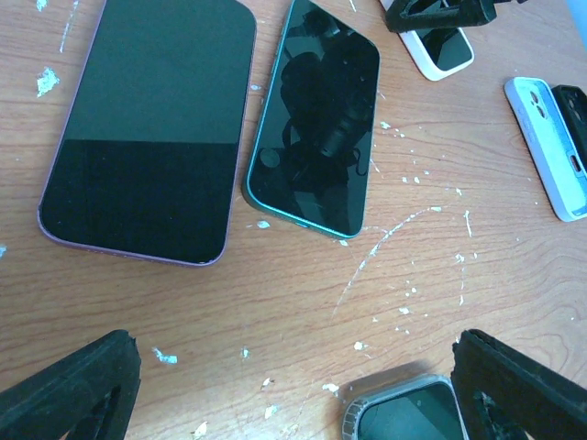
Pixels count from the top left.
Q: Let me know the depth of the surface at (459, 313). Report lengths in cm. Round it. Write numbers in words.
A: twenty-three centimetres
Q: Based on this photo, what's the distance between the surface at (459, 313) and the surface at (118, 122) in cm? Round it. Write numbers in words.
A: twenty-two centimetres
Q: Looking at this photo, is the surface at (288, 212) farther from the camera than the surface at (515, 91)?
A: no
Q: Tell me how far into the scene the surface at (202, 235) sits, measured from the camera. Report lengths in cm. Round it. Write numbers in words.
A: fifteen centimetres
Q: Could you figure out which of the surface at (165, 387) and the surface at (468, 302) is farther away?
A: the surface at (468, 302)
